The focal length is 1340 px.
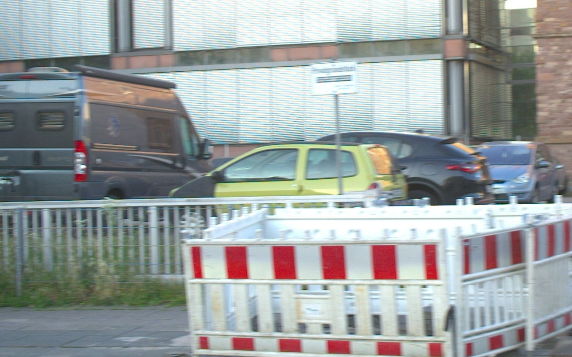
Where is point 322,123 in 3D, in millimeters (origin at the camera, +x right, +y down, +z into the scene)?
(1440, -2154, 52661)

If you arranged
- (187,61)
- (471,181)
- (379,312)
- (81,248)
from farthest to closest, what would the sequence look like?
1. (187,61)
2. (471,181)
3. (81,248)
4. (379,312)

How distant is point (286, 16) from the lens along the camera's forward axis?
5307 cm

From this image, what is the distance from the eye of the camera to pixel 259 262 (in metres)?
10.0

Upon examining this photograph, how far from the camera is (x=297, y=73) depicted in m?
53.0

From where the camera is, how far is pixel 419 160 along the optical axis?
804 inches

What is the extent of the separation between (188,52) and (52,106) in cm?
3518

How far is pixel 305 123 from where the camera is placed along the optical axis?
5289 cm

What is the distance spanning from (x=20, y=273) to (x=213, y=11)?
39691 mm

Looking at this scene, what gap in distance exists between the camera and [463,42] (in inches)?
2000

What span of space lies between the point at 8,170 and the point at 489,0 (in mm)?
35735

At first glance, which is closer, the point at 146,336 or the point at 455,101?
the point at 146,336

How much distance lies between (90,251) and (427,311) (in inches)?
176

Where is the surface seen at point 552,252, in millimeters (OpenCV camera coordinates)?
(2023, 562, 10121)

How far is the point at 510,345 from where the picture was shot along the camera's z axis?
9907 mm

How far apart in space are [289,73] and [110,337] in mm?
40933

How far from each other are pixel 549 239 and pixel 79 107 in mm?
10910

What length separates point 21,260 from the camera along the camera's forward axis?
15.3 metres

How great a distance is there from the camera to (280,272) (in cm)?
997

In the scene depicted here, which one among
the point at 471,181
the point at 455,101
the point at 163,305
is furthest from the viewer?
the point at 455,101

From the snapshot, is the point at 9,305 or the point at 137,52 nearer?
the point at 9,305

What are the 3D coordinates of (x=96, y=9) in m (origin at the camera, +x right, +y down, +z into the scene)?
(-7.92, -7.03, 55.90)

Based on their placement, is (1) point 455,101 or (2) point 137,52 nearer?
(1) point 455,101
